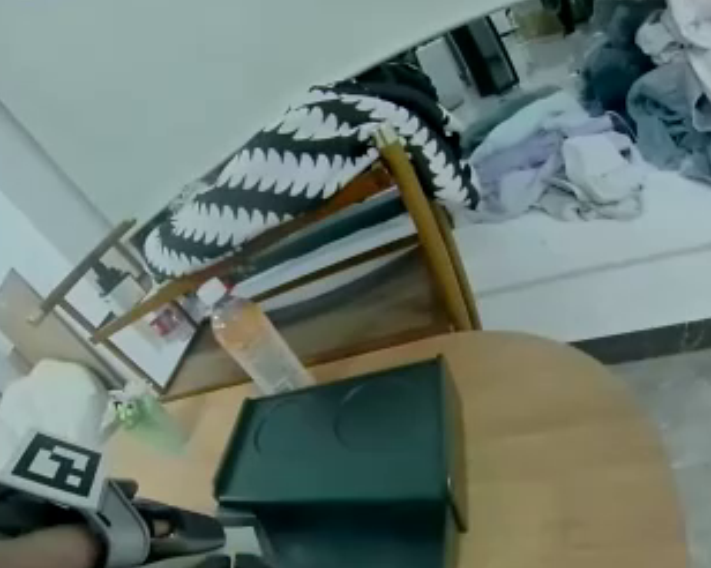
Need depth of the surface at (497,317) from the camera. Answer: 30.9 inches
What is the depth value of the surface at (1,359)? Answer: 50.8 inches
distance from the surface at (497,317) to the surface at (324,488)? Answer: 24.3 inches
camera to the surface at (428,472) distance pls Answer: 10.0 inches
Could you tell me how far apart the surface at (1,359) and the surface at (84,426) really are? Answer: 38.0 inches
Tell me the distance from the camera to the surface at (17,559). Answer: 3.2 inches
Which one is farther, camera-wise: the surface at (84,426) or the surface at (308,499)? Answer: The surface at (84,426)
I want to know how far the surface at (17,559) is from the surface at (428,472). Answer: 11.2 inches
